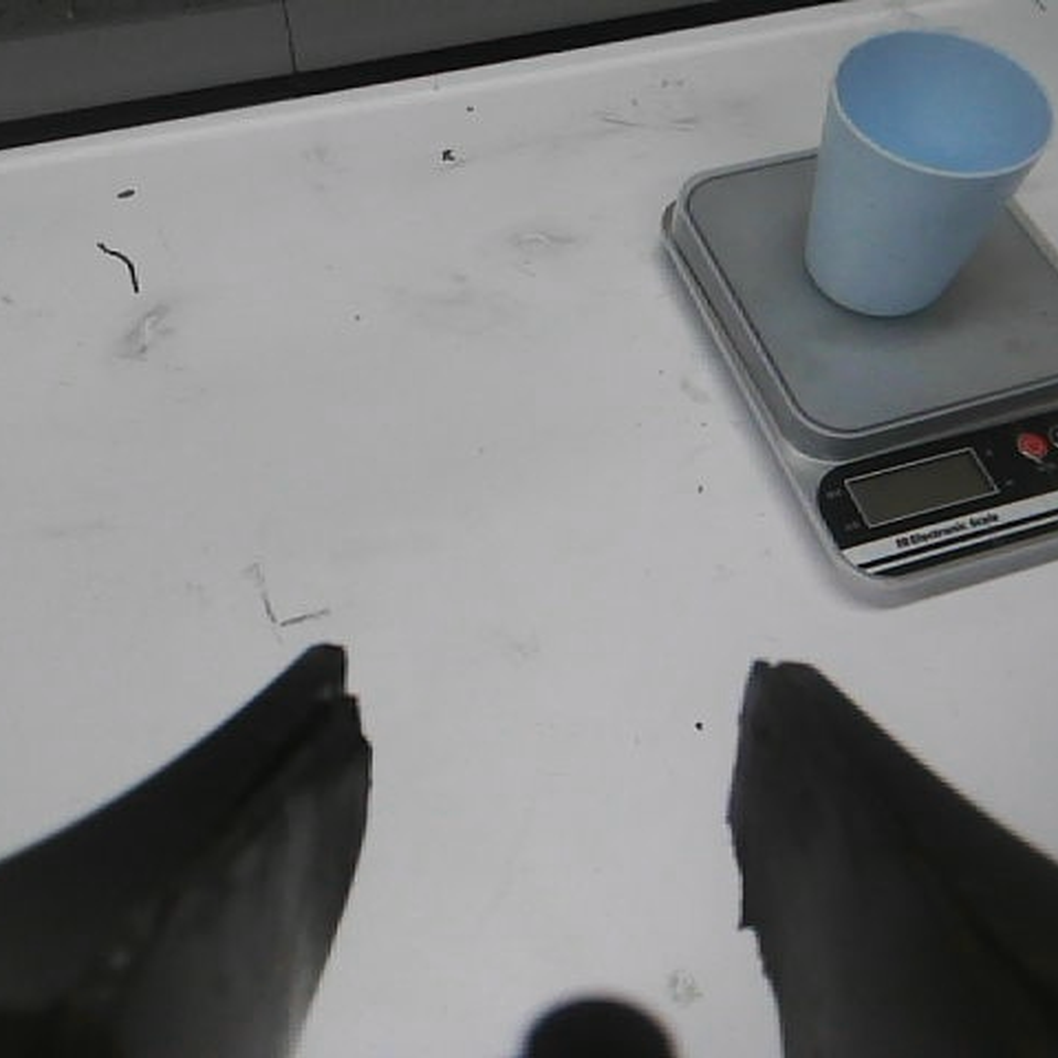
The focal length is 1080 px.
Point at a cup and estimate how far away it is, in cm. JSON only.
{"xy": [935, 131], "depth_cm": 41.1}
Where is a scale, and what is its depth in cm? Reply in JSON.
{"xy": [959, 441], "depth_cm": 41.3}
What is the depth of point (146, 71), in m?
0.512
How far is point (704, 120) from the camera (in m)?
0.545
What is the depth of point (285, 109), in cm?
53.3
